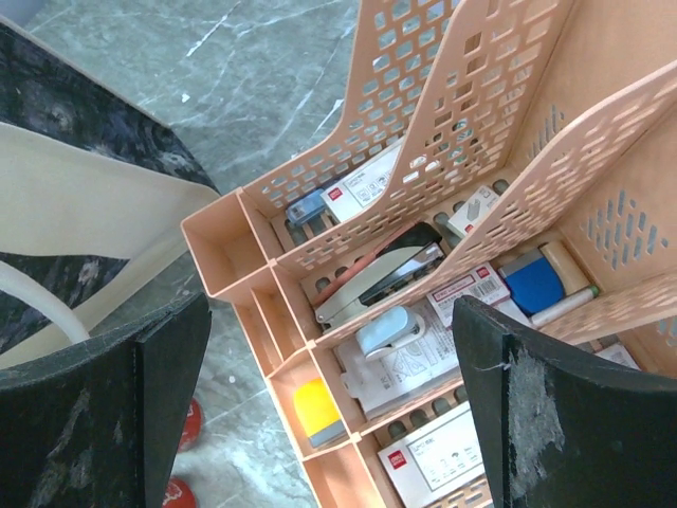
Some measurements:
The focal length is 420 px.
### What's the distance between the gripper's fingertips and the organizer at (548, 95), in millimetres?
The gap is 257 millimetres.

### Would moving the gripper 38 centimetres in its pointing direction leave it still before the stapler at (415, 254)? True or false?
false

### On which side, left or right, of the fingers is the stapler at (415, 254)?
Right for the stapler at (415, 254).

